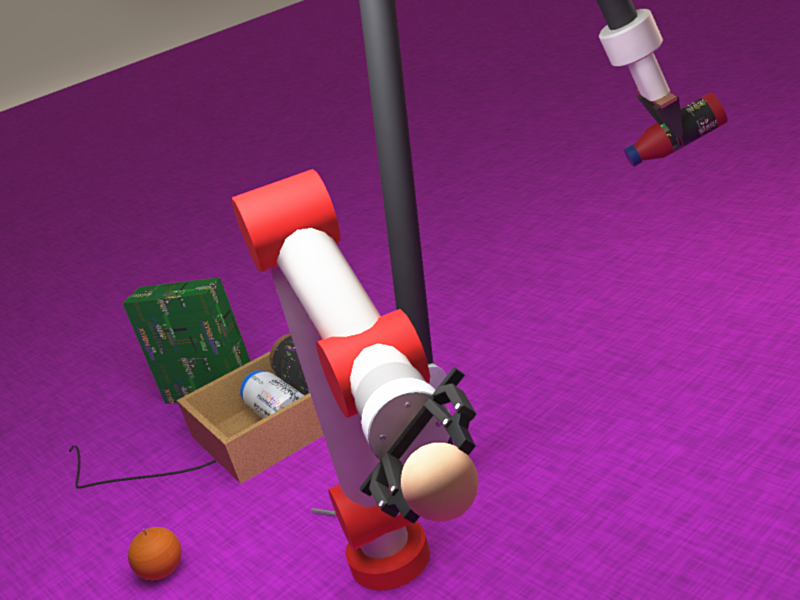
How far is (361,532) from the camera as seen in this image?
1090 mm

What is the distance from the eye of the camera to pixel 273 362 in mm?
1562

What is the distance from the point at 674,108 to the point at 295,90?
9.204 ft

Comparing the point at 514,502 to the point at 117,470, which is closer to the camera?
the point at 514,502

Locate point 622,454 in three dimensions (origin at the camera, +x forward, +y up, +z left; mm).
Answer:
(1248, -208, -300)

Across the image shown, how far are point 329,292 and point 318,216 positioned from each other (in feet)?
0.254

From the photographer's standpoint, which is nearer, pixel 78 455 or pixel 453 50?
pixel 78 455

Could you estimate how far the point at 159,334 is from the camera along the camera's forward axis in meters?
1.616

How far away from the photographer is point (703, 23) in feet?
10.502

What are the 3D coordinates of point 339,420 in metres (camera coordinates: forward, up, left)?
(1.022, -0.133, 0.067)

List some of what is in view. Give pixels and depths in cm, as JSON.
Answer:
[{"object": "box", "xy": [186, 334], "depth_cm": 160.1}, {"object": "bottle", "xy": [692, 129], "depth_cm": 129.4}]

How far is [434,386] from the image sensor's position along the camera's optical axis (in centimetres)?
120.2

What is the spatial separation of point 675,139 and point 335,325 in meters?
0.666

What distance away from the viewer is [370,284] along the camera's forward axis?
1943 mm

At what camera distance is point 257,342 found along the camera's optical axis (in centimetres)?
182.9

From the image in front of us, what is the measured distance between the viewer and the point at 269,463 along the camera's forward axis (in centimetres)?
142.6

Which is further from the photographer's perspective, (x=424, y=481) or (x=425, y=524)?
(x=425, y=524)

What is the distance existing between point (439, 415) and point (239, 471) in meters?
0.753
